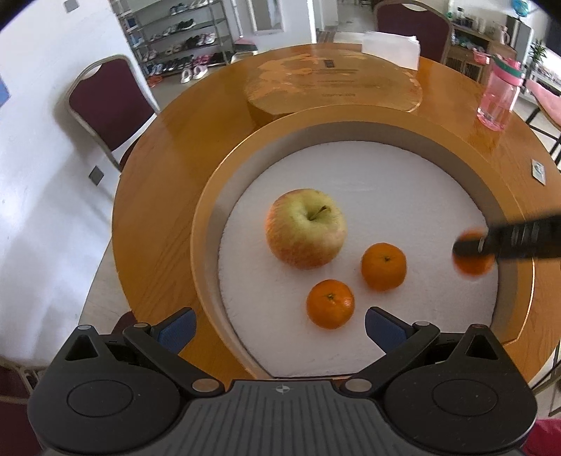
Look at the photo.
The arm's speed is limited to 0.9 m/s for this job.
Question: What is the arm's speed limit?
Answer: The arm's speed limit is 0.9 m/s.

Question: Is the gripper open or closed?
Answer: The gripper is open.

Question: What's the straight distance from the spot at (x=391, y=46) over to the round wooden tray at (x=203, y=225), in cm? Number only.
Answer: 66.1

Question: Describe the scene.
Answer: A round wooden tray with a pale inside sits on a wooden table, holding a yellow-red fruit and small orange fruits. A blurred hand reaches in from the right, and black gripper jaws are at the bottom. Dark red chairs with metal legs stand around the table.

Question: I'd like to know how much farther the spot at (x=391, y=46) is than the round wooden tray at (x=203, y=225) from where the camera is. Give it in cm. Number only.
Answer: 22.9

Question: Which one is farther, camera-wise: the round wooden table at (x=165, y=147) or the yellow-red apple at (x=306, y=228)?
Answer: round wooden table

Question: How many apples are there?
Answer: There is one apple.

